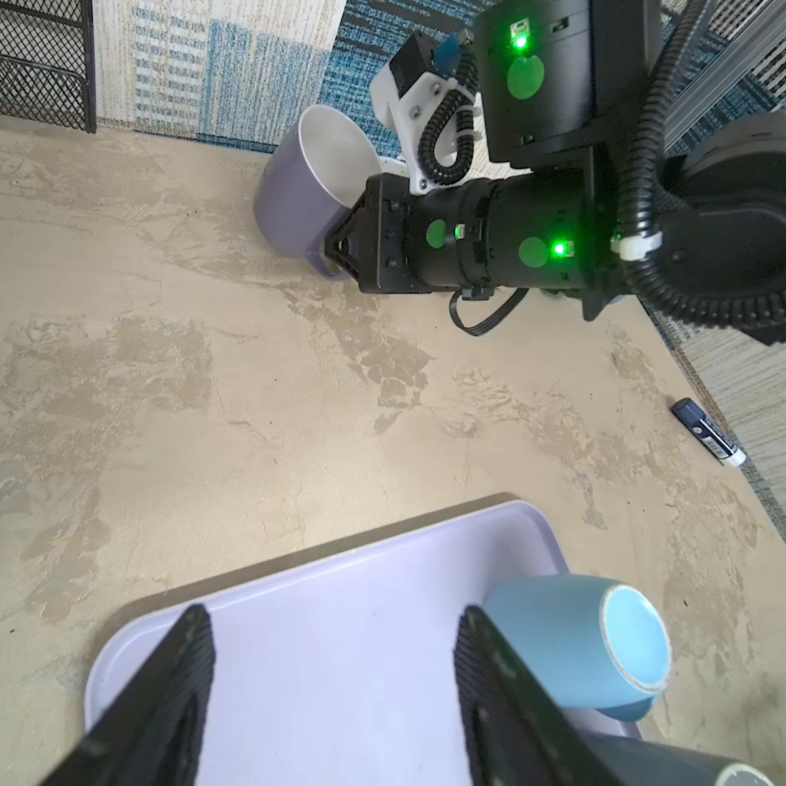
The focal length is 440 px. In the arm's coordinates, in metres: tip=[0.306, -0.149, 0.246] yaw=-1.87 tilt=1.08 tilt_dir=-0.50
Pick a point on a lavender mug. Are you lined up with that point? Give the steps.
Lavender mug: pixel (308, 198)
Going straight down, the gripper lands at: (203, 672)
Offset right in the picture ≈ 0.018 m
Offset up in the picture ≈ 0.285 m
Picture right, in the arm's axes = (cos(yaw), sin(yaw)) = (cos(-1.87), sin(-1.87)) = (-0.295, -0.956)
Picture up, in the arm's axes = (-sin(yaw), cos(yaw)) = (0.956, -0.295)
Move = offset right * picture right + offset up * picture up = 0.018 * (-0.295, -0.956) + 0.285 * (0.956, -0.295) = (0.267, -0.101) m
New position = tip + move = (0.306, -0.149) + (0.267, -0.101) = (0.573, -0.250) m
Distance to move = sqrt(0.267^2 + (-0.101)^2) = 0.285 m
Lined up (within 0.02 m)? 0.285 >= 0.02, so no
